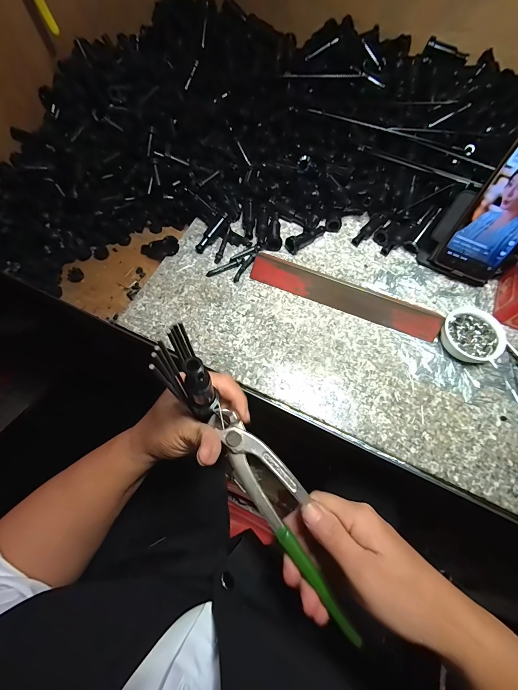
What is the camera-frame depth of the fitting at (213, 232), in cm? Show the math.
Opposite edges: (228, 216), (195, 251)
Real size parallel to the image plane ≈ 7.0 cm
Size in pixels = √((228 - 195)² + (251 - 216)²) = 48 px
Focal length ≈ 310 px
Distance = focal length · real size / size in pixels = 310 · 7.0 / 48 = 45.2 cm
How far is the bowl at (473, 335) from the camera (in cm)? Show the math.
Opposite edges: (439, 335), (506, 335)
Real size parallel to the image plane ≈ 8.5 cm
Size in pixels = 506 - 439 = 67 px
Distance = focal length · real size / size in pixels = 310 · 8.5 / 67 = 39.3 cm
